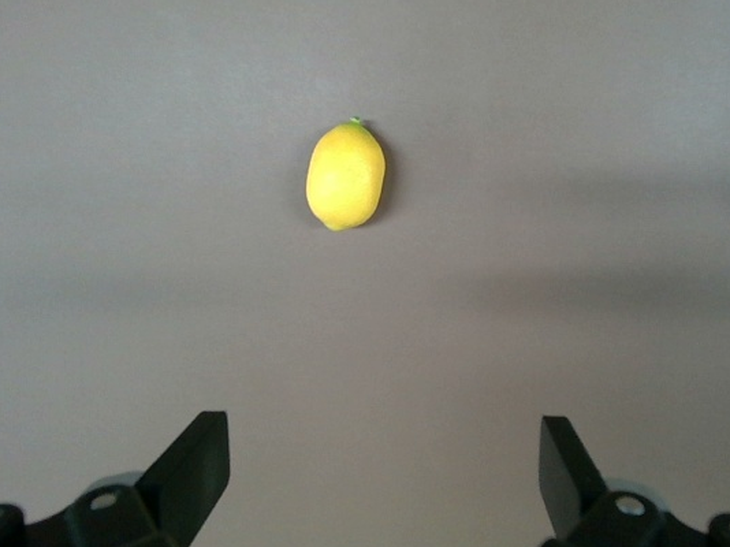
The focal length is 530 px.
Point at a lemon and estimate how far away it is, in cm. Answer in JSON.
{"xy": [346, 170], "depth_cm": 41.4}
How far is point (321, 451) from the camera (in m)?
0.526
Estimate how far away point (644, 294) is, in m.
0.482
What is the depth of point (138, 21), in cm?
45.3
